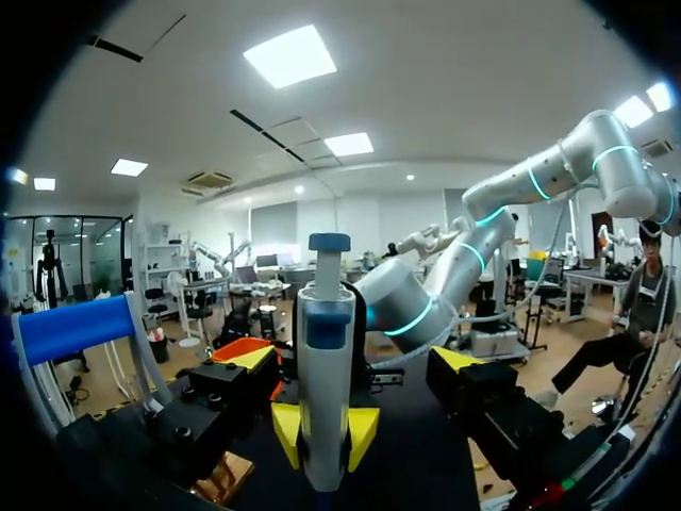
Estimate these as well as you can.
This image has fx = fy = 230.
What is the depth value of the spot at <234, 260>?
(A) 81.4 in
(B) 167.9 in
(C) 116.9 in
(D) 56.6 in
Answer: (C)
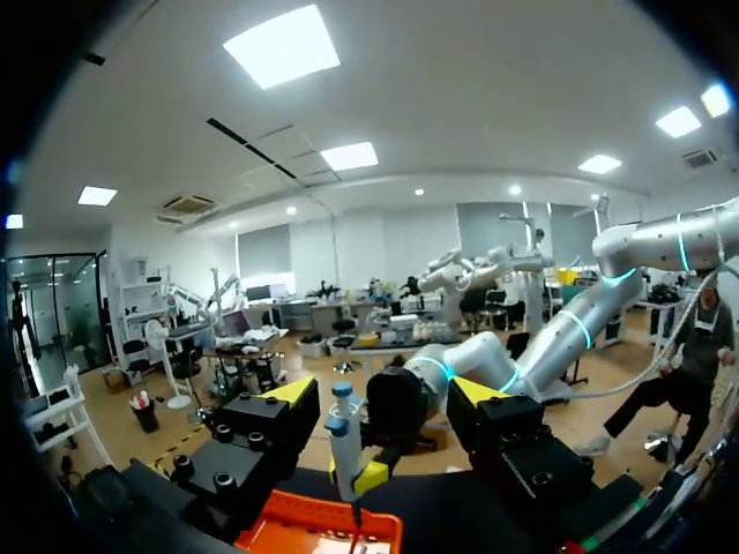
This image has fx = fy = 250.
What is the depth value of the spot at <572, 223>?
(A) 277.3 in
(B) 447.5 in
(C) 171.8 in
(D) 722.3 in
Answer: (C)
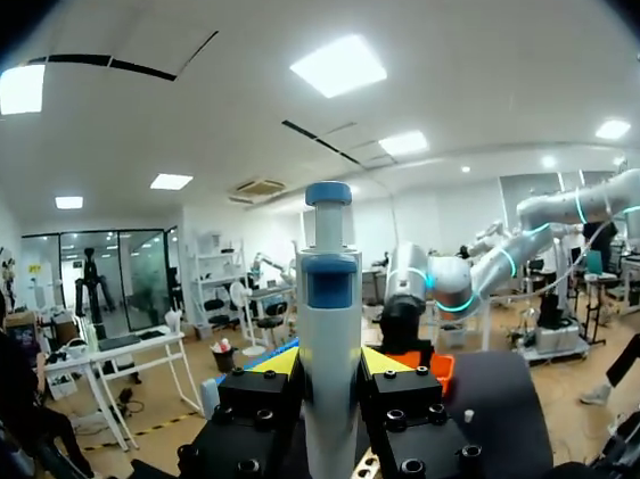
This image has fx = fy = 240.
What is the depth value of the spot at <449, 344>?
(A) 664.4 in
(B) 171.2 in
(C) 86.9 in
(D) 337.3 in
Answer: (C)
